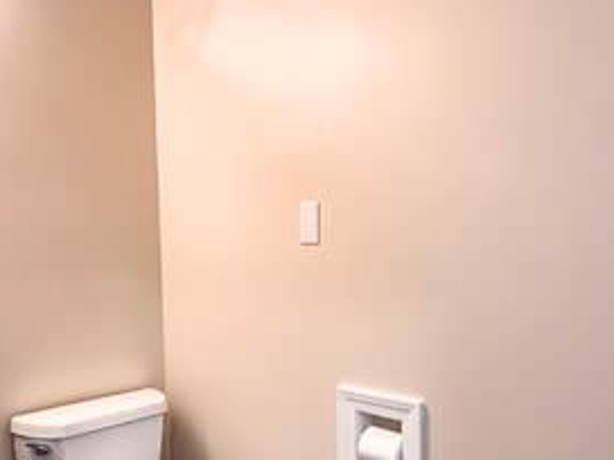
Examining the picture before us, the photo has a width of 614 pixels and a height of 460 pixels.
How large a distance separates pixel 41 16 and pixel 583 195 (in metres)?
1.53

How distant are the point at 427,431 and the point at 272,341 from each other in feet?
1.74

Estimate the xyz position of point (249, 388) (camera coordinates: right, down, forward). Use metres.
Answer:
(-0.19, 0.50, 1.92)

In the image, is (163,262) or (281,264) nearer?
(281,264)

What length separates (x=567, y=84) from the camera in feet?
4.55

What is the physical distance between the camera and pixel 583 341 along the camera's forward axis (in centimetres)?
134

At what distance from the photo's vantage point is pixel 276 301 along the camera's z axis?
6.06 ft

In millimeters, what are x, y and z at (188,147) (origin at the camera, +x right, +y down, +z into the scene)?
(-400, -258, 2093)

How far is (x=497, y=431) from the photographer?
1437 millimetres

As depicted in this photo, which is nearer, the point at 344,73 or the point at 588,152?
the point at 588,152

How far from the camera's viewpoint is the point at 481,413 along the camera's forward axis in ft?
4.79

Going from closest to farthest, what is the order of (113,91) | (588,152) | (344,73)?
(588,152) < (344,73) < (113,91)

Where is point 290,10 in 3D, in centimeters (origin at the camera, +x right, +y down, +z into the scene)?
(-6, -58, 183)

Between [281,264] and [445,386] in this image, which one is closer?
[445,386]

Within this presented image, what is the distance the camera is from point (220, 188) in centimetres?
200

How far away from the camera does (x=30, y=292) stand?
1.79m

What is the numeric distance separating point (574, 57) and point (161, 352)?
1.50 metres

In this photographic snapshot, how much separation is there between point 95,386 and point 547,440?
4.30ft

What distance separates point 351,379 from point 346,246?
1.14 ft

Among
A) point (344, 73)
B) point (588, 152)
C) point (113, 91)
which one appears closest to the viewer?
point (588, 152)

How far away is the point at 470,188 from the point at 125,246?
113cm

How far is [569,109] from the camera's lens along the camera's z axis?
138cm

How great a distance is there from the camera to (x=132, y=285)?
6.85 feet
